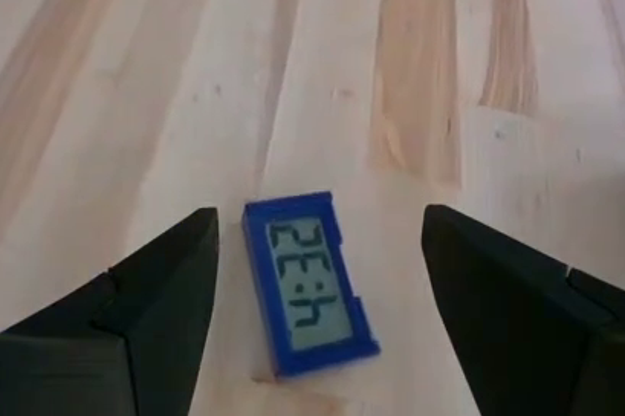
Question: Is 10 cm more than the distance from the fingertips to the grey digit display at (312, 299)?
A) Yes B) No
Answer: A) Yes

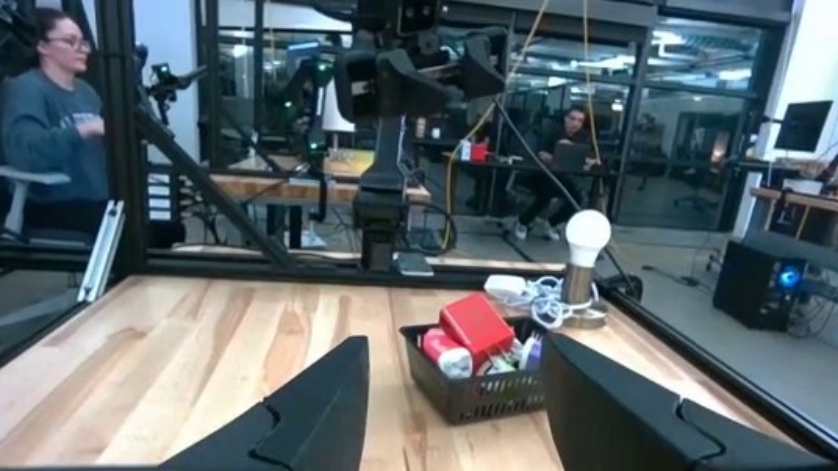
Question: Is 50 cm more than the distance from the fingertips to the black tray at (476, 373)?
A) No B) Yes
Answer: B) Yes

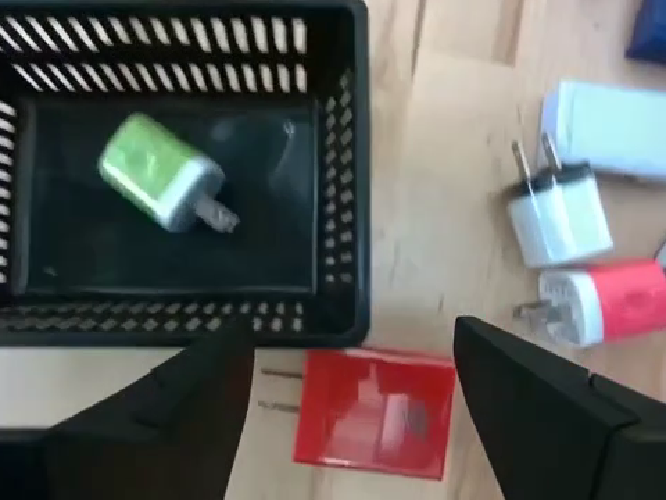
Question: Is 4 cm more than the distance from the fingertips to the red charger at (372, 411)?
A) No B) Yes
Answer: A) No

